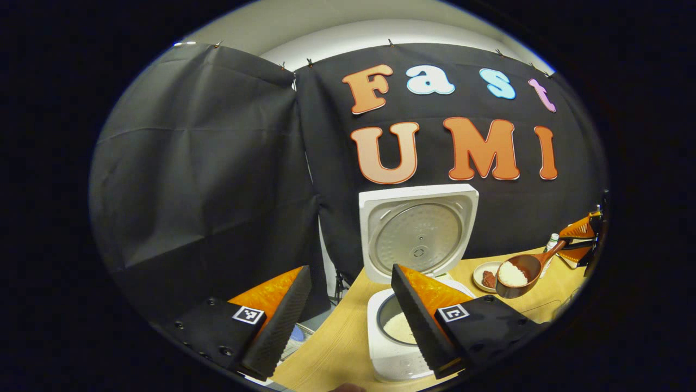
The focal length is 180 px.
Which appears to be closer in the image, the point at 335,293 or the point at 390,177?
the point at 390,177

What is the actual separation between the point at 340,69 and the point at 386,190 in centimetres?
98.0

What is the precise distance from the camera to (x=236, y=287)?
1.524 feet

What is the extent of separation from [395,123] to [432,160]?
0.254 m

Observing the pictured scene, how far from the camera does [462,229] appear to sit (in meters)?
0.294

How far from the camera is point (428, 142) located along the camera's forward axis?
2.143 feet

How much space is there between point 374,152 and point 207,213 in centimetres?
74.9

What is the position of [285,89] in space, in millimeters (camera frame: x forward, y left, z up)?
(804, 381, 745)

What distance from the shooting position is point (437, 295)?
0.084m

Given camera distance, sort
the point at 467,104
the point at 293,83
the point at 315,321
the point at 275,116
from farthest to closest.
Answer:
the point at 315,321, the point at 293,83, the point at 275,116, the point at 467,104

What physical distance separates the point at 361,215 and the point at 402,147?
0.565 meters

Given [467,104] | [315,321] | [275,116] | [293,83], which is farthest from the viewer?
[315,321]

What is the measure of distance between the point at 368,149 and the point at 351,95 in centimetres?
36.5

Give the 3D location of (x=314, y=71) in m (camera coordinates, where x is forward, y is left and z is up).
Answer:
(0.826, 0.227, 0.936)

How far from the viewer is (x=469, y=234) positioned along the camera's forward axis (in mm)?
290

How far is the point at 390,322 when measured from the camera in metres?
0.304

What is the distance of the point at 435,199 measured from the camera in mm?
277

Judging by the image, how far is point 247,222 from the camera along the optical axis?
0.560 metres

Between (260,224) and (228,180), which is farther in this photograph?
(260,224)

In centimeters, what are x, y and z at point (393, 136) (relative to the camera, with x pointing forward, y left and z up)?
(72.8, -20.3, 31.4)

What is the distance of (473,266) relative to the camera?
0.526 m
